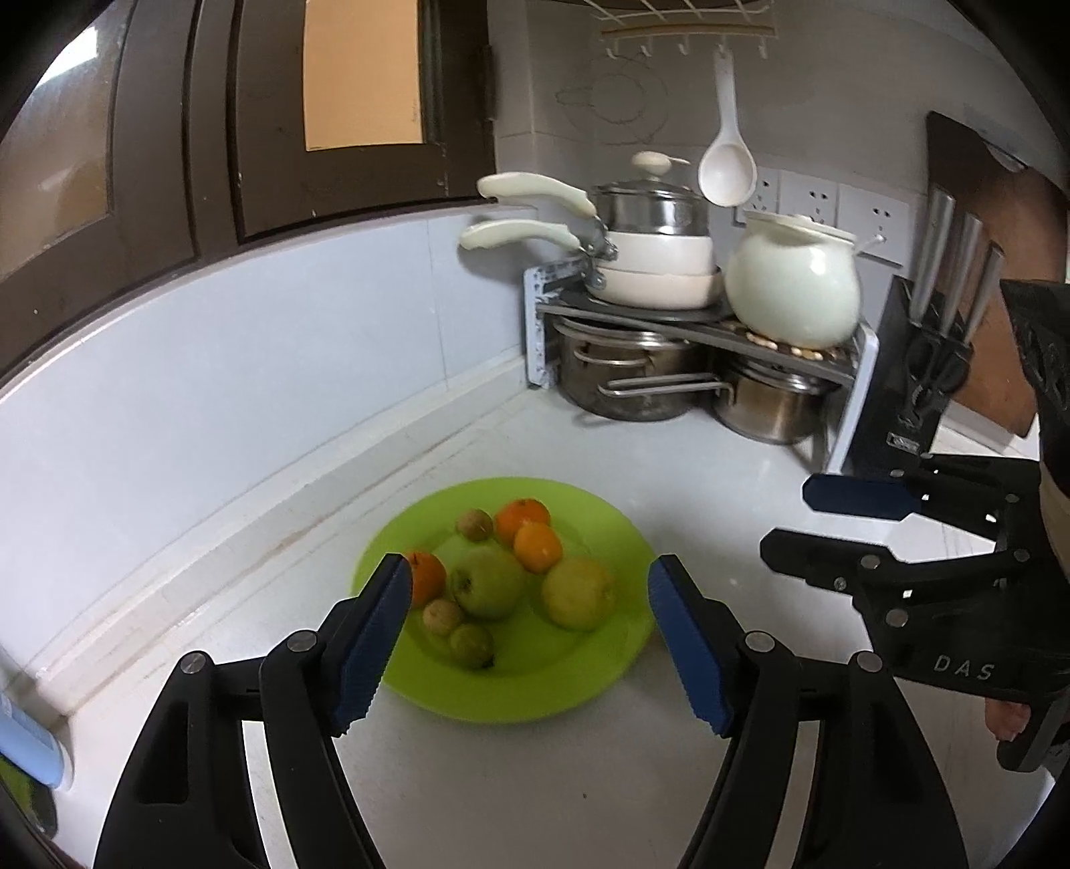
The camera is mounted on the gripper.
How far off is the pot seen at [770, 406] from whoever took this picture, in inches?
16.0 in

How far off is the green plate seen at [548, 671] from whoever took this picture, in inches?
8.9 in

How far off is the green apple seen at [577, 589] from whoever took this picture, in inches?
9.3 in

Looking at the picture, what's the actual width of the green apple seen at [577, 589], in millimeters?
46 mm

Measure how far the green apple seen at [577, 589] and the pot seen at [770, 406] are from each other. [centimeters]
32.6 cm

